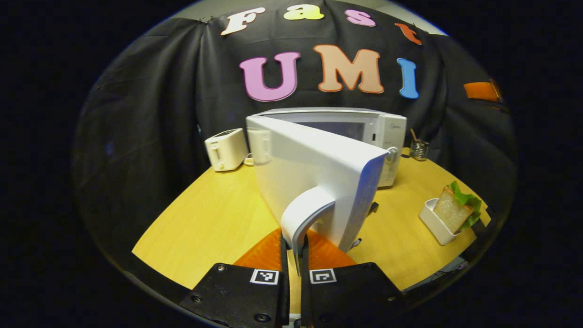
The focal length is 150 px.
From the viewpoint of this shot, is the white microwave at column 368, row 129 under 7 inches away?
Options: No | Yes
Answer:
No
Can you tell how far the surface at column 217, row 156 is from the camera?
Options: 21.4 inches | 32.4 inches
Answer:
21.4 inches
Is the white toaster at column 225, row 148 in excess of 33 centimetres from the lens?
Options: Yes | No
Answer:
Yes
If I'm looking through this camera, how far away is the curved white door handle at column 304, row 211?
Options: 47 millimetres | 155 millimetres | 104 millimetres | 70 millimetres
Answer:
104 millimetres
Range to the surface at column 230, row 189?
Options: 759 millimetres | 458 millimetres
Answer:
458 millimetres
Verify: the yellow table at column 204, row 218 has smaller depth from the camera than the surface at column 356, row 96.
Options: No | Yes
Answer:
Yes
